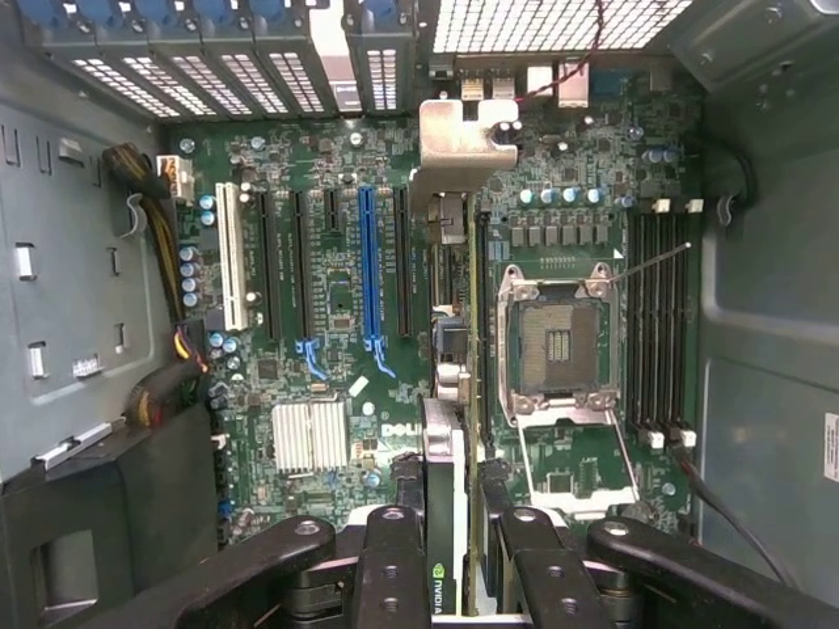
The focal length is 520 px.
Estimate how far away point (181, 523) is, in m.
0.257
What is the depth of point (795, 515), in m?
0.251
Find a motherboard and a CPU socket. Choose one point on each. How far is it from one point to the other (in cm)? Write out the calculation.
Motherboard: at (336, 311), depth: about 31.5 cm
CPU socket: at (557, 328), depth: about 31.9 cm
Offset in the image plane: about 13.7 cm
Depth offset = 31.9 - 31.5 = 0.4 cm
Total distance = sqrt(offset in the image plane^2 + depth offset^2) = sqrt(13.7^2 + 0.4^2) = 13.7 cm
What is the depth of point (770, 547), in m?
0.269
